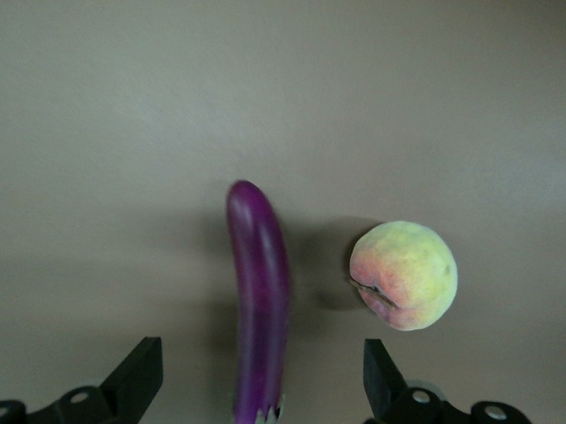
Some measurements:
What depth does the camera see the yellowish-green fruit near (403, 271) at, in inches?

9.2

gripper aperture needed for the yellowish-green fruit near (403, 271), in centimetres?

7.8

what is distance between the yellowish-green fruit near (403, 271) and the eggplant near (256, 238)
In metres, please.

0.106

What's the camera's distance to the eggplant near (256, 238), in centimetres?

25.2

